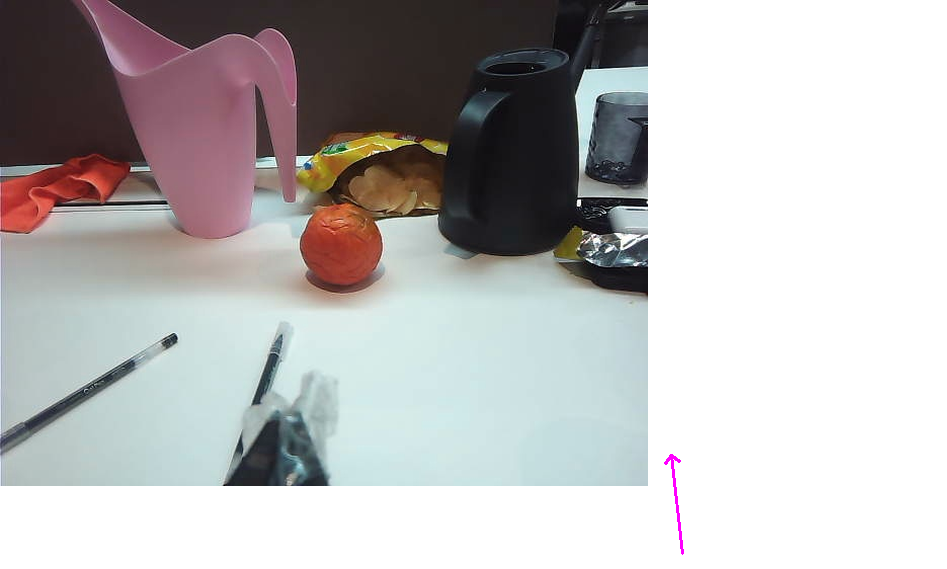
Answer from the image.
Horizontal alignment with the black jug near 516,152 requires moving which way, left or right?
right

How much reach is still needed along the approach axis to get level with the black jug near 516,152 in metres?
0.332 m

